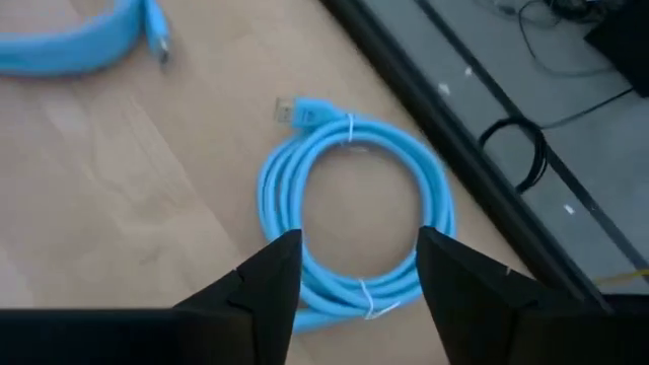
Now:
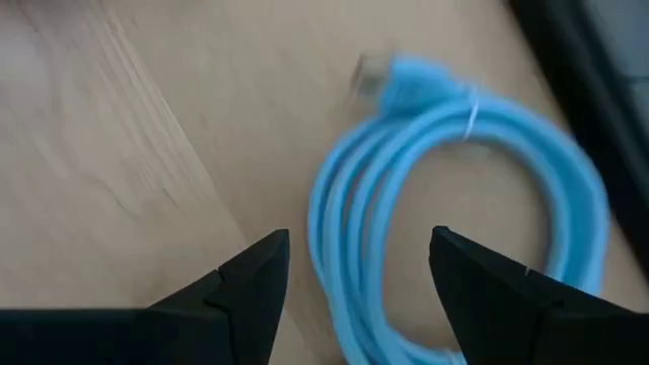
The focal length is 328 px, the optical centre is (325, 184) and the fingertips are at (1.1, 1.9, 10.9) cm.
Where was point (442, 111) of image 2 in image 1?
[331, 126]
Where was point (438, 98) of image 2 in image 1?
[324, 117]
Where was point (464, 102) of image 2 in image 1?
[345, 120]
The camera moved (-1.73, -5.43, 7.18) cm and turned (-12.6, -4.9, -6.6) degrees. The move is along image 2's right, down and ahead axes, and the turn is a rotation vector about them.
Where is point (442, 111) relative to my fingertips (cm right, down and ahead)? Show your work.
Match in image 1: (331, 126)
Lens distortion: small
Corrected for the turn = (331, 126) rotated by (12.6, 4.9, 6.6) degrees = (372, 50)
Shift in x = 372 - 442 = -70 px
Pixels from centre = 372 - 325 = 47 px
Depth = (focal length * move right - pixels from centre * move ahead) / shift = (328 * (-1.73) - 47 * 7.18) / (-70) = (-567.44 - 337.46) / (-70) = -904.9 / (-70) = 12.9 cm
Right of the camera = (x - centre x) * depth / focal length = (442 - 325) * 12.9 / 328 = 4.6 cm
Down from the camera = (y - centre y) * depth / focal length = (111 - 184) * 12.9 / 328 = -2.9 cm
Offset = (right, down, depth) - fingertips = (4.6, -2.9, 12.9) - (1.1, 1.9, 10.9) = (3.5, -4.8, 2.0) cm
Would the fingertips close on that exact spot? no
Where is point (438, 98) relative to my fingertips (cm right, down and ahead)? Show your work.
Match in image 1: (324, 117)
Lens distortion: small
Corrected for the turn = (324, 117) rotated by (12.6, 4.9, 6.6) degrees = (366, 39)
Shift in x = 366 - 438 = -72 px
Pixels from centre = 366 - 325 = 41 px
Depth = (focal length * move right - pixels from centre * move ahead) / shift = (328 * (-1.73) - 41 * 7.18) / (-72) = (-567.44 - 294.38) / (-72) = -861.82 / (-72) = 12.0 cm
Right of the camera = (x - centre x) * depth / focal length = (438 - 325) * 12.0 / 328 = 4.1 cm
Down from the camera = (y - centre y) * depth / focal length = (98 - 184) * 12.0 / 328 = -3.1 cm
Offset = (right, down, depth) - fingertips = (4.1, -3.1, 12.0) - (1.1, 1.9, 10.9) = (3.0, -5.0, 1.1) cm
Would the fingertips close on that exact spot? no
